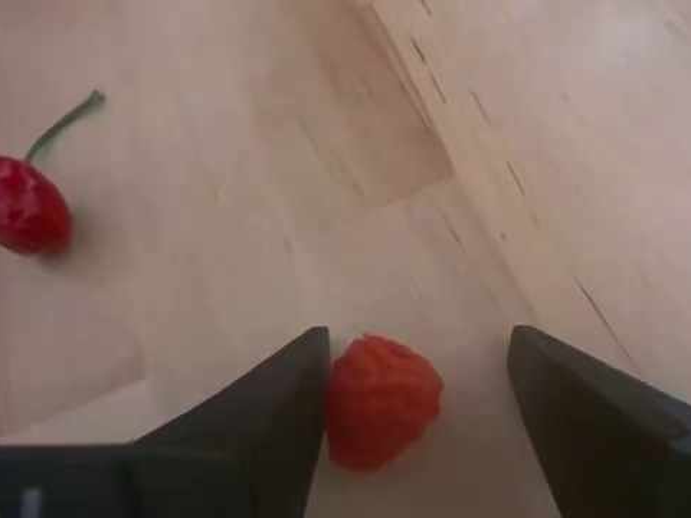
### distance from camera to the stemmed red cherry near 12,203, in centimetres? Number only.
11.3

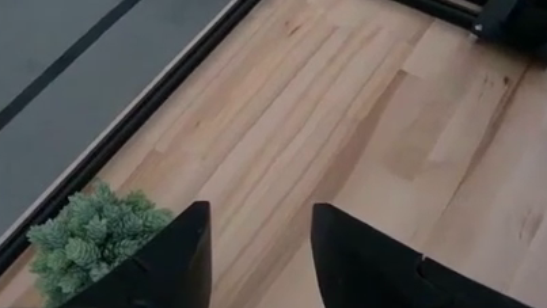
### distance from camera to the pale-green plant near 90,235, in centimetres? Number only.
39.1

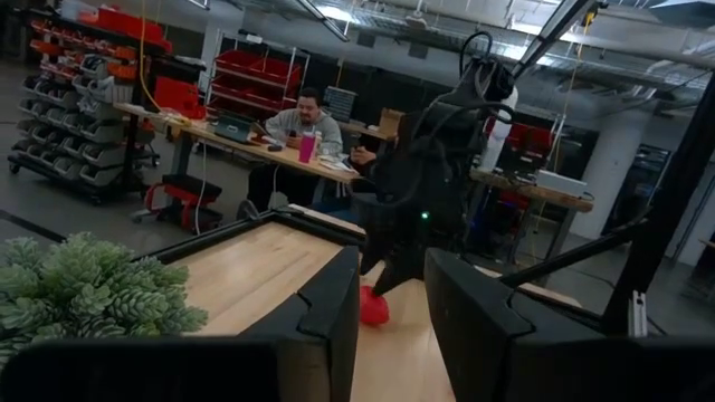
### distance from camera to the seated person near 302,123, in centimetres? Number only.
287.2

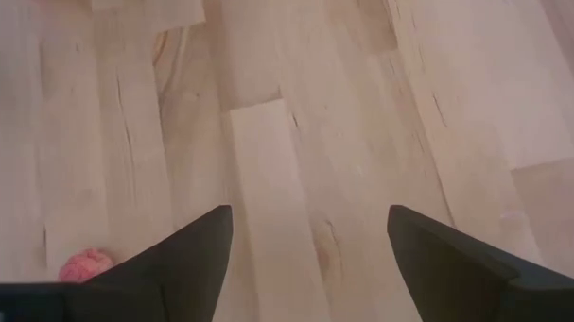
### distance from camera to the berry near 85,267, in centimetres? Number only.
19.1

